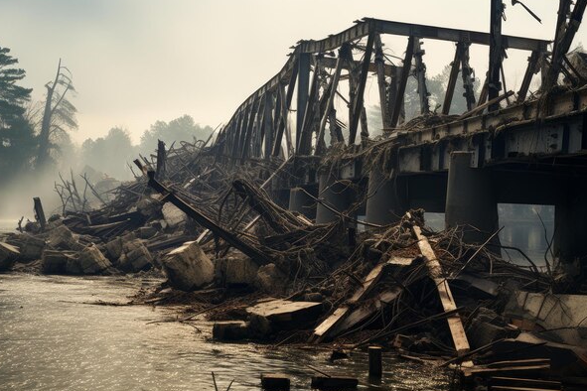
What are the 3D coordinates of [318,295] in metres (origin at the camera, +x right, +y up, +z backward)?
(0.41, -1.64, -11.82)

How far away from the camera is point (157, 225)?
2601cm

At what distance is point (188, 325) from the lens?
12161mm

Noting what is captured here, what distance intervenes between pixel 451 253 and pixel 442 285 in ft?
5.49

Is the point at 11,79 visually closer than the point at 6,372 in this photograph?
No

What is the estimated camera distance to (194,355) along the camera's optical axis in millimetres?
9595

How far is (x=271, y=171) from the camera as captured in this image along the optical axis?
25492mm

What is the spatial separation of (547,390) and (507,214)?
2707 inches

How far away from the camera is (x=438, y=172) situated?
16.8 metres

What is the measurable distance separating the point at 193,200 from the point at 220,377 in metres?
17.8

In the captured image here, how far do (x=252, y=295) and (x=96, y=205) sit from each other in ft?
165

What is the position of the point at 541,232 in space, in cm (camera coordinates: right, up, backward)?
(2243, -336, -6502)

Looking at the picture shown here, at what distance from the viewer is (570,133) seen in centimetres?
1145

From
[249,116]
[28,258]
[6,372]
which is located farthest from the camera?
[249,116]

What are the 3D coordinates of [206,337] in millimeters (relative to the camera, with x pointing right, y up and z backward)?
(-1333, -2174, -11017)

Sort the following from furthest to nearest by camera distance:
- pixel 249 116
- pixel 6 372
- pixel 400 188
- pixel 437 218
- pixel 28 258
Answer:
pixel 437 218 → pixel 249 116 → pixel 28 258 → pixel 400 188 → pixel 6 372

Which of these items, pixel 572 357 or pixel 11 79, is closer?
pixel 572 357

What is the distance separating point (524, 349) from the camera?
28.5 feet

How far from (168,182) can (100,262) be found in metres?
6.35

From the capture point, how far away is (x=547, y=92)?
11884 mm

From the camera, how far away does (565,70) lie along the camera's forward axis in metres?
12.2

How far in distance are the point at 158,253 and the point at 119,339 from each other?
12847 mm

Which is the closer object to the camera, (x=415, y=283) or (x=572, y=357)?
(x=572, y=357)
